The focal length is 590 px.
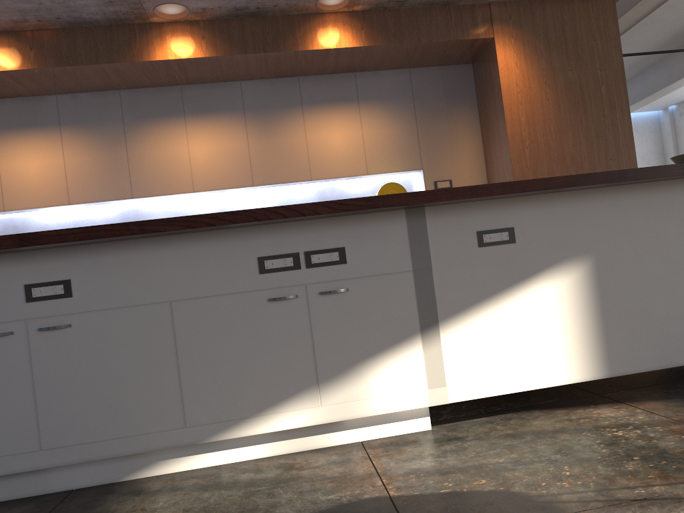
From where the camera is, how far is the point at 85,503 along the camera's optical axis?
2051 millimetres

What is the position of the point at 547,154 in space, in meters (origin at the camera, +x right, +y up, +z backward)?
(1.44, 0.92, -4.73)

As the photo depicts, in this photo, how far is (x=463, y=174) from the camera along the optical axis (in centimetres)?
521

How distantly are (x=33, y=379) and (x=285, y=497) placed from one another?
3.52ft

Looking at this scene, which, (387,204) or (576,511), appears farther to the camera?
(387,204)

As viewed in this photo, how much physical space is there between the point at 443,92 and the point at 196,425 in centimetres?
388

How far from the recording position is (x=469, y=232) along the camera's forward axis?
243cm

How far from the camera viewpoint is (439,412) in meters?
2.72

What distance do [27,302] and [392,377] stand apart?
1.40 metres

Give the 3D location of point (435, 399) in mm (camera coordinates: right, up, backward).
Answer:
(278, -524, -2389)

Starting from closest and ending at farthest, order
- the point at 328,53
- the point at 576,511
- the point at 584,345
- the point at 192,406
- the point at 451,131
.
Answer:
the point at 576,511 → the point at 192,406 → the point at 584,345 → the point at 328,53 → the point at 451,131

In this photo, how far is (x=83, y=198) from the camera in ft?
15.6

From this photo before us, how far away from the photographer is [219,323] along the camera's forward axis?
227 centimetres

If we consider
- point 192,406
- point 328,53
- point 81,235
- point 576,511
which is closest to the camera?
point 576,511

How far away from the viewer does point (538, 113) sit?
15.5 feet

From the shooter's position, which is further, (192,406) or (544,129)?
(544,129)

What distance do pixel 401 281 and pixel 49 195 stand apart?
142 inches

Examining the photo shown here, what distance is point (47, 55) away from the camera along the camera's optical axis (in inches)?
166

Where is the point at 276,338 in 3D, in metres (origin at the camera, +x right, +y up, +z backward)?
(-0.35, -0.27, -2.30)

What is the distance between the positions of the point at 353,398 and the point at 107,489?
0.96m

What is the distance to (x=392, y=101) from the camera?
202 inches

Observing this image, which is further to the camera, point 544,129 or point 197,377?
point 544,129

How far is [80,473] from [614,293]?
2.26 m
